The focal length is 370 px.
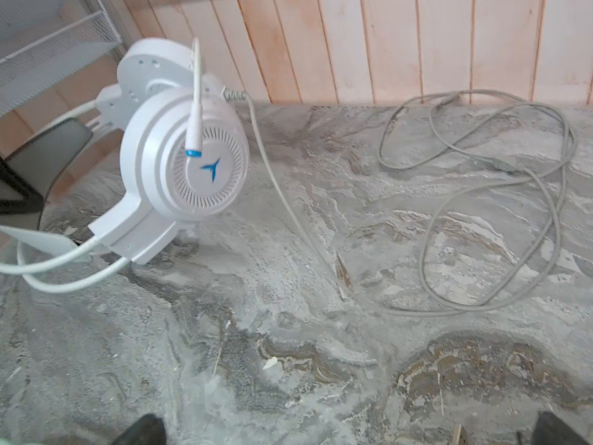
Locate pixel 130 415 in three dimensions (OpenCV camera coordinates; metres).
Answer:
(-0.131, 0.147, 0.324)

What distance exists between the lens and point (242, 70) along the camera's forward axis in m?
0.669

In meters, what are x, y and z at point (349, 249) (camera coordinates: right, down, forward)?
(0.054, 0.025, 0.366)

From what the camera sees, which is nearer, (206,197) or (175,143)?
(175,143)

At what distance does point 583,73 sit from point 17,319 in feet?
2.316

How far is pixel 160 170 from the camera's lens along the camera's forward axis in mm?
250

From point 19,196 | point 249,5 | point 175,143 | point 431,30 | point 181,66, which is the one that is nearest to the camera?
point 175,143

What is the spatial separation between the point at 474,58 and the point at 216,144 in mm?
380

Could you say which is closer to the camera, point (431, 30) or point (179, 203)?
point (179, 203)

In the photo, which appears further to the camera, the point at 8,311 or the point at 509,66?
the point at 8,311

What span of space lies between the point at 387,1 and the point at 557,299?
0.398 metres

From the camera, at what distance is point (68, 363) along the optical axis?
0.386m

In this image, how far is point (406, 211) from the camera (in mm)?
374

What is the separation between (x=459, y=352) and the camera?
0.864 ft

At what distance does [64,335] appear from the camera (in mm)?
415

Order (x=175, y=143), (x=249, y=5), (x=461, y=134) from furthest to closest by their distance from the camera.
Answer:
(x=249, y=5) > (x=461, y=134) > (x=175, y=143)

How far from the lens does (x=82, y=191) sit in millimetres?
622

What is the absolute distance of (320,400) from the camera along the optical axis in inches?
10.89

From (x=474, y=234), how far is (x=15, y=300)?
1.696 ft

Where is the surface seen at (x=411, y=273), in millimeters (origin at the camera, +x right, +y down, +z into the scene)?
(104, 43, 322)

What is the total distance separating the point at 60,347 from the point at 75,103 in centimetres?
47.8

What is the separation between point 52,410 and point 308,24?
0.524m

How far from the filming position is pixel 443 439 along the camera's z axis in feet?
0.759
